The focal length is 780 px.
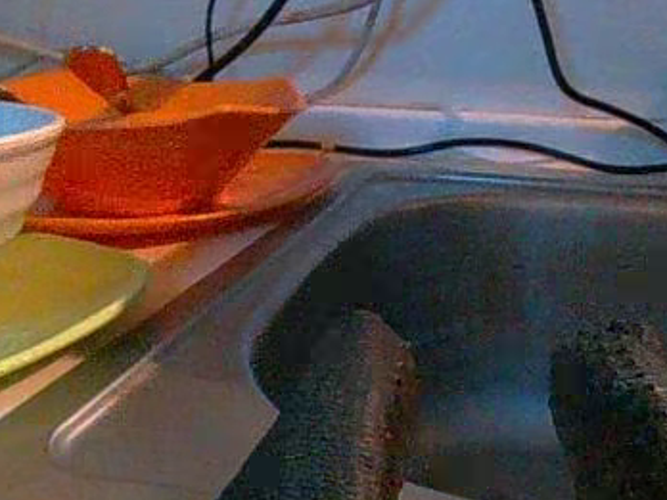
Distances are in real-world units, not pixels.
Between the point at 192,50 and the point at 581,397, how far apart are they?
531mm

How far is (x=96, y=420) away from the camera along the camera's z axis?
0.677 ft

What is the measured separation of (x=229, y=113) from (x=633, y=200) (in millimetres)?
231

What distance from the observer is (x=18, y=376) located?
0.762ft

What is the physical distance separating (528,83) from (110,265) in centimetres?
32.6

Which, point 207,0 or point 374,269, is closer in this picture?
point 374,269

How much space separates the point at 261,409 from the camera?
211 millimetres

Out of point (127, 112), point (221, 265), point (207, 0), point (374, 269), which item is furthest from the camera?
point (207, 0)

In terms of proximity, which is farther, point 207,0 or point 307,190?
point 207,0

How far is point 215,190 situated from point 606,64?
0.272 metres

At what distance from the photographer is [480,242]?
43.5 centimetres

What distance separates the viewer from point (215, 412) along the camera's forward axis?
21.0 cm

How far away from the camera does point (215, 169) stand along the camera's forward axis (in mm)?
379

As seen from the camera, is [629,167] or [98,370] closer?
[98,370]

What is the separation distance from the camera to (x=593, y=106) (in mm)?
500

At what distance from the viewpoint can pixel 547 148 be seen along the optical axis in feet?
1.666

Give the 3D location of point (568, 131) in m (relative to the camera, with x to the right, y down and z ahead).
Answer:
(0.158, -0.080, 0.505)

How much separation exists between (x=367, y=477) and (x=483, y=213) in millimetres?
378

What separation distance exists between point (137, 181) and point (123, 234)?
0.026 m

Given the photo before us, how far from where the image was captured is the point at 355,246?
0.378m

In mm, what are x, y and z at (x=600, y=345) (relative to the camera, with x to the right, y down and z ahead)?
(33, 12, 90)

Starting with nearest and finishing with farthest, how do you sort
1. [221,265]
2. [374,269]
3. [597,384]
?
[597,384], [221,265], [374,269]

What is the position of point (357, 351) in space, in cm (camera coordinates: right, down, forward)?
(0.3, 1.1, 8.4)
